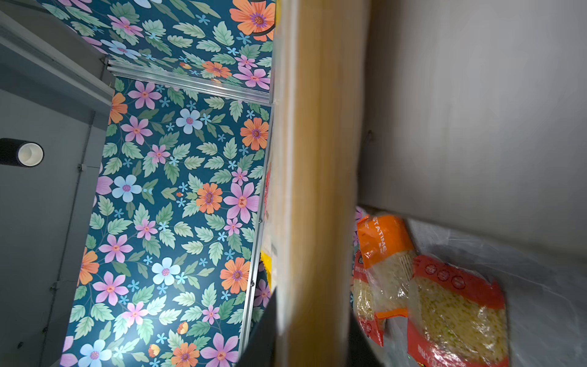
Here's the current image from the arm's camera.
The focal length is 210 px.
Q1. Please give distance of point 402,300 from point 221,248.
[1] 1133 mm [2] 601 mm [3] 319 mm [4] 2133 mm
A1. [2] 601 mm

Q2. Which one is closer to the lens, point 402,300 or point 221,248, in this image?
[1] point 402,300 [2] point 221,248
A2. [1] point 402,300

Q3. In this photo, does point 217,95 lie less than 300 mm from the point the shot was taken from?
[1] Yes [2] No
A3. [2] No

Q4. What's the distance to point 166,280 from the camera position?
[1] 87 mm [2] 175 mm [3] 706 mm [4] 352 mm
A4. [3] 706 mm

